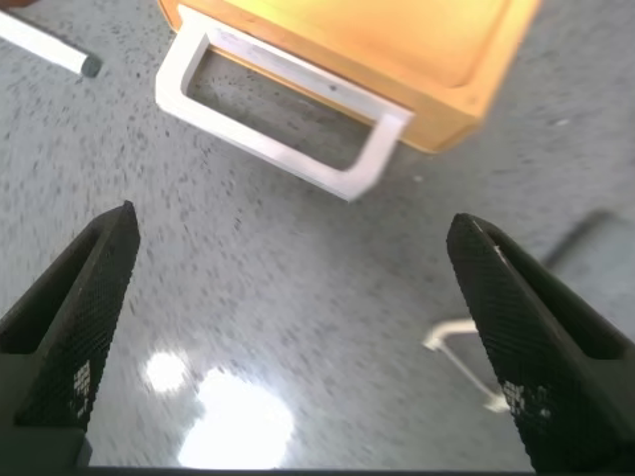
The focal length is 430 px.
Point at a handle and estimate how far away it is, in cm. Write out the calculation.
Position in the image: (203, 32)
Edge pixels: (168, 53), (387, 160)
Apparent span = sqrt((387 - 168)**2 + (160 - 53)**2) = 244 px
Actual span ~ 14.5 cm
Distance from the camera = focal length * actual span / apparent span = 430 * 14.5 / 244 = 25.6 cm
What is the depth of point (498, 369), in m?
0.099
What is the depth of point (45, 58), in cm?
30.8
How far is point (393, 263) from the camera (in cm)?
28.8
